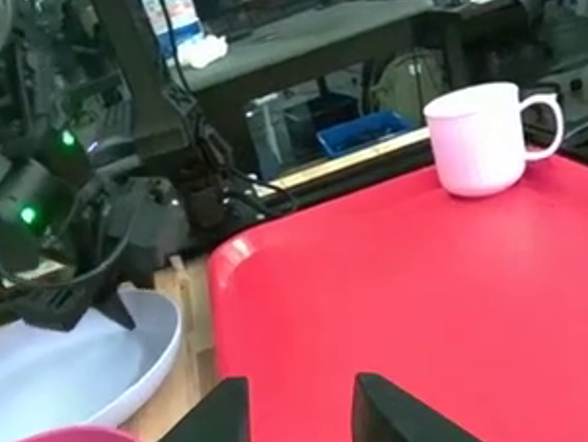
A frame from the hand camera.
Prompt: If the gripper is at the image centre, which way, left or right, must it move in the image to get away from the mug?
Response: left

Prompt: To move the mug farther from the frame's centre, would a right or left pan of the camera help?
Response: left

